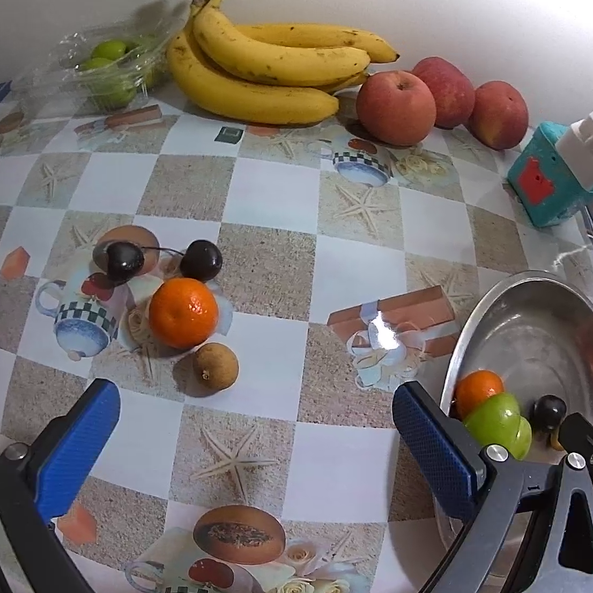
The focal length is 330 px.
Q: If the image were rotated by four quarter turns, would the green fruit at column 109, row 49 sit on the right or left?
A) right B) left
A: B
Q: If the arm is centered on the small dark fruit at column 201, row 261 and needs to be centered on the green mango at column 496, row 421, does it move right or left in the camera view?
A) right B) left
A: A
Q: To shift a zoomed-in viewing window from the small tan fruit at column 216, row 365 over to the green fruit at column 109, row 49, would the window move right or left?
A) right B) left
A: B
Q: To shrink the gap between the small dark fruit at column 201, row 261 and the green mango, which way in the picture should the small dark fruit at column 201, row 261 be slid, right or left?
A) right B) left
A: A
Q: Does dragging the steel bowl at column 535, row 329 leftward take it away from the middle of the image?
A) no B) yes
A: A
